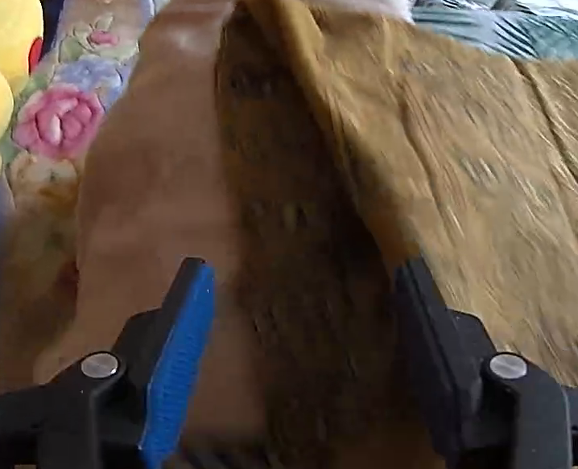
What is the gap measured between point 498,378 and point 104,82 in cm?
59.1

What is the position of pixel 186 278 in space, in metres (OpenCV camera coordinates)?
(-0.024, 0.011, 0.115)

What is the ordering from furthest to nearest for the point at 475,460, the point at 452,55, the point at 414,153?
the point at 452,55 > the point at 414,153 > the point at 475,460

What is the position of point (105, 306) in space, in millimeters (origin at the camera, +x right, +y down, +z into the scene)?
(-64, 27, 165)

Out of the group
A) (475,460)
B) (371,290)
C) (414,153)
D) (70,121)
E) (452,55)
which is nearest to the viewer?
(475,460)

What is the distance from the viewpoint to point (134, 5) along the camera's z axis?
0.700 metres

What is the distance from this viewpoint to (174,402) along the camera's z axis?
3.51 inches

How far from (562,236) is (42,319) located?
39.5 cm

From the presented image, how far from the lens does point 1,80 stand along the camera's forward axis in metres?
0.432

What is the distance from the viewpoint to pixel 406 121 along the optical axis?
7.12 inches

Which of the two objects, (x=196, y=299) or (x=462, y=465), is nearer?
(x=462, y=465)

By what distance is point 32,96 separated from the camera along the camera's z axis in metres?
0.523

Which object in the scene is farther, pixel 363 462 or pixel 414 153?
pixel 414 153

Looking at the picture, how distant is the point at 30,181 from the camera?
1.519 ft

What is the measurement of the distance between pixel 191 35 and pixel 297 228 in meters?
0.122

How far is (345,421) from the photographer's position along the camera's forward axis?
0.127 meters

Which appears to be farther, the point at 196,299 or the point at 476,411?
the point at 196,299

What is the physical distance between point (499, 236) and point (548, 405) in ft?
0.365

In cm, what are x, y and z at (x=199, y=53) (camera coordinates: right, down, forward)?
(-4.1, -7.9, 20.9)

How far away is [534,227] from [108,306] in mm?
161

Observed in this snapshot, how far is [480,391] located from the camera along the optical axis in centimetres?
7.8

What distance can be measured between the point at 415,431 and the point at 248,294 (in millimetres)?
64

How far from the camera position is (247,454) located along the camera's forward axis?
0.146m
